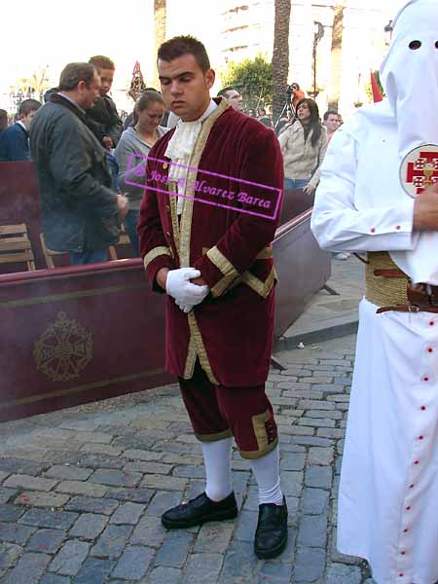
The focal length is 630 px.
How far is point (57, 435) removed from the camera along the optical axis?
376 centimetres

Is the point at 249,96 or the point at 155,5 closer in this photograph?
the point at 155,5

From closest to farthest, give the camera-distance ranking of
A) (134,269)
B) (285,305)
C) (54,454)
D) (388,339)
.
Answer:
(388,339)
(54,454)
(134,269)
(285,305)

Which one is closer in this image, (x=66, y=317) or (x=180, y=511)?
(x=180, y=511)

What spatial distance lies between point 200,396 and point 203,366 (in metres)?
0.23

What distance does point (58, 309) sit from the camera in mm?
3943

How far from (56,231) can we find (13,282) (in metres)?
0.75

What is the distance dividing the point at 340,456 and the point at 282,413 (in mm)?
668

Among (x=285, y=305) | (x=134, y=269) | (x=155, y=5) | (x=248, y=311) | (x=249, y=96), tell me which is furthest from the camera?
(x=249, y=96)

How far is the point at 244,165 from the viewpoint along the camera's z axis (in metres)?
2.26

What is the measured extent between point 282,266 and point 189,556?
9.96 ft

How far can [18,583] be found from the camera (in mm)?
2465

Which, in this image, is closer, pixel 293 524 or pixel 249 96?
pixel 293 524

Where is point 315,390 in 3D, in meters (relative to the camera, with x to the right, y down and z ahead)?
(0.68, 0.69, 4.42)

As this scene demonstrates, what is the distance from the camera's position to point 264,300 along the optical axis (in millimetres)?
2486

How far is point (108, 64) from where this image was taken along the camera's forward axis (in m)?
5.66

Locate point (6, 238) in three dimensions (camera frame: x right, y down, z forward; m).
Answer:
(-1.88, -0.47, 5.57)

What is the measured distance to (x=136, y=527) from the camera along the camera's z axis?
2.81 meters

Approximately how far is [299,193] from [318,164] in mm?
1009

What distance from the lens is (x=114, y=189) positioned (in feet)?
15.5

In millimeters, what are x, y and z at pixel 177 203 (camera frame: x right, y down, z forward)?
(-161, -343, 2453)

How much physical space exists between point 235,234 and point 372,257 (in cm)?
50

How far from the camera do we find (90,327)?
4.07 m
